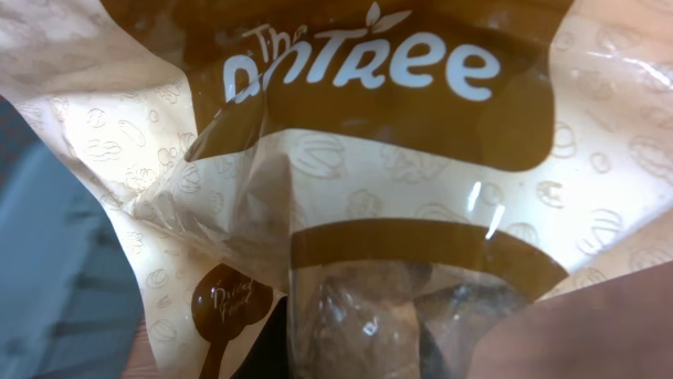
Tell me how far into the scene the spot at pixel (x=294, y=317) sits, measured from the camera. Round it.

3 inches

Which is the more distant of the spot at pixel (x=259, y=339) and the spot at pixel (x=109, y=364)?

The spot at pixel (x=109, y=364)

Distance from camera to the spot at pixel (x=314, y=344): does it exceed 1 inch?

Yes

